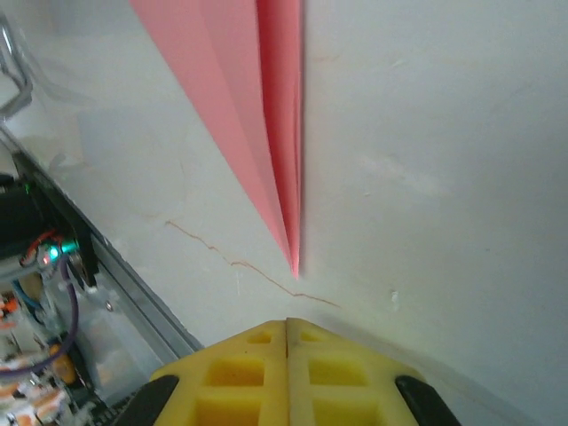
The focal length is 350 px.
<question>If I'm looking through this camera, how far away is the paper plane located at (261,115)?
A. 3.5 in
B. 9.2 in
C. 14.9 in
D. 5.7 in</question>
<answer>A</answer>
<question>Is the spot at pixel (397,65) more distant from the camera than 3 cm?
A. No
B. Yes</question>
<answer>B</answer>
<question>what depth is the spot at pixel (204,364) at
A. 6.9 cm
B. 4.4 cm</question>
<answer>A</answer>
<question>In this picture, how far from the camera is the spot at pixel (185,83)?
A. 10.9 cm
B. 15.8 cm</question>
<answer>A</answer>
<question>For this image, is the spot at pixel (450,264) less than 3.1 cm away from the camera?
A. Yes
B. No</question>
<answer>B</answer>
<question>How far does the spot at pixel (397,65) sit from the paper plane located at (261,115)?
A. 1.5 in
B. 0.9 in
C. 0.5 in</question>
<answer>A</answer>
